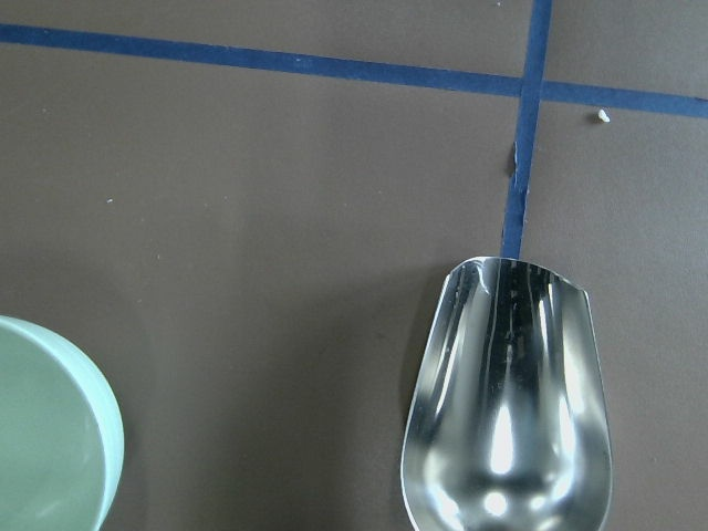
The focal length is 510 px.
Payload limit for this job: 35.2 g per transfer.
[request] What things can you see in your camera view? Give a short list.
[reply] Metal scoop, pale green round container, blue lines on a brown surface
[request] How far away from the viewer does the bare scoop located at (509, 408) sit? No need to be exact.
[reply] approx. 247 mm
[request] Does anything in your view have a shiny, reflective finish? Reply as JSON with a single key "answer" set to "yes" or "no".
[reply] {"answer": "yes"}
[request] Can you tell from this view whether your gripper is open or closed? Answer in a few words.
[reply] Can't tell, no jaws visible
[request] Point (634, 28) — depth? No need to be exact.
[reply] approx. 264 mm
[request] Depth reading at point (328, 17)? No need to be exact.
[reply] approx. 269 mm
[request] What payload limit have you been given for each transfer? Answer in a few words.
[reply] 35.2 g
